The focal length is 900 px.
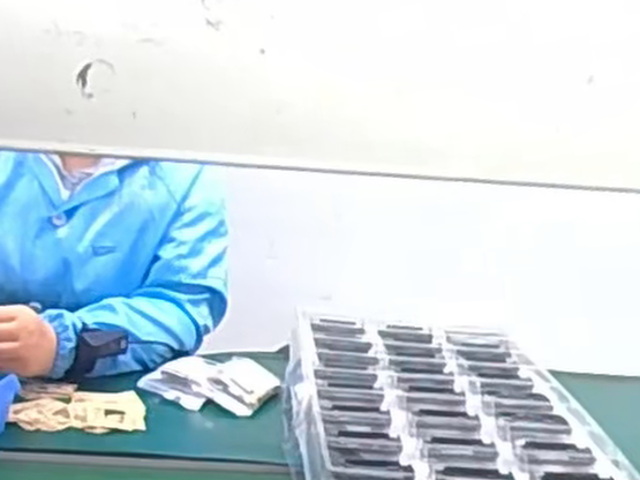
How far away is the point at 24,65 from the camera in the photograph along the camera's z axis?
0.210 meters

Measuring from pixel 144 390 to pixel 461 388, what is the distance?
14.48 inches

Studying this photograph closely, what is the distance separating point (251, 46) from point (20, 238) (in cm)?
109.1

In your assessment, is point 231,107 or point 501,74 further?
point 501,74

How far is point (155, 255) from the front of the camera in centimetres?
122.9

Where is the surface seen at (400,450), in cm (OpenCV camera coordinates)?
(7.6, 20.1, 86.3)

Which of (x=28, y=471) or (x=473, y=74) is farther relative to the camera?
(x=28, y=471)

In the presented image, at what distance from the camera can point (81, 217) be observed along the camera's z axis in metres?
1.261

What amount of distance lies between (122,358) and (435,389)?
1.278ft

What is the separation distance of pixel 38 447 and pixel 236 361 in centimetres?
27.6

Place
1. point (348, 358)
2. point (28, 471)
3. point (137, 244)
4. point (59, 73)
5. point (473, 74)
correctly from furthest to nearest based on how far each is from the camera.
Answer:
point (137, 244) > point (348, 358) > point (28, 471) > point (473, 74) > point (59, 73)

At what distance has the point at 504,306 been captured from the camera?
2.278 meters

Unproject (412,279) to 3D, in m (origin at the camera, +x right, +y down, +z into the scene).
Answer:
(0.230, 0.102, 2.321)

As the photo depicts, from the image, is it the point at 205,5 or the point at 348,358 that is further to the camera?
the point at 348,358

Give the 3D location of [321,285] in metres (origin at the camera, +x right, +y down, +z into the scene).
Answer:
(0.001, 0.118, 2.325)

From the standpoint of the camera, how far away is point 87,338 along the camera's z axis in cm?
108.0

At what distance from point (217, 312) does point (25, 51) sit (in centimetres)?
105.9

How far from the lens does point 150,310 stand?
3.839 ft

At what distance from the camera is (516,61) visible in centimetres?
24.3

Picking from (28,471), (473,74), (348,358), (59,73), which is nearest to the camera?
(59,73)

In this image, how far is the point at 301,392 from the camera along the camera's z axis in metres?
0.984

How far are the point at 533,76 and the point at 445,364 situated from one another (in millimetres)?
870

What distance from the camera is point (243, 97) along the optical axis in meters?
0.218
